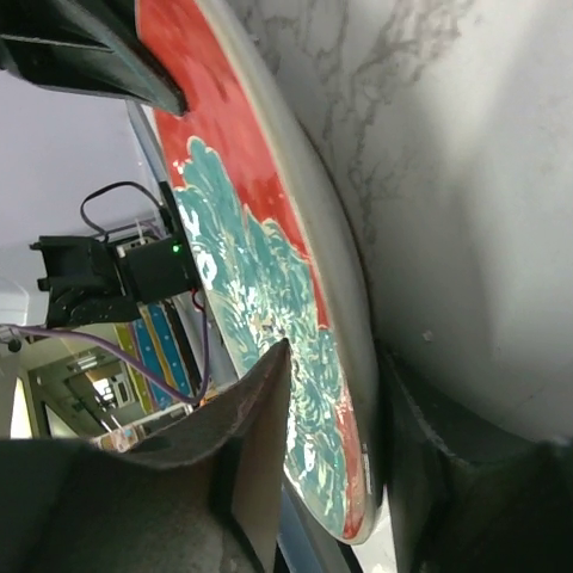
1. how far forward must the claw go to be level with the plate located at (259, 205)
6.5 cm.
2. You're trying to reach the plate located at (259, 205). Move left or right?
Left.
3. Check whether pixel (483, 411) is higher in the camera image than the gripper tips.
No.
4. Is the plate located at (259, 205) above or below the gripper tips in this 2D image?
Above.
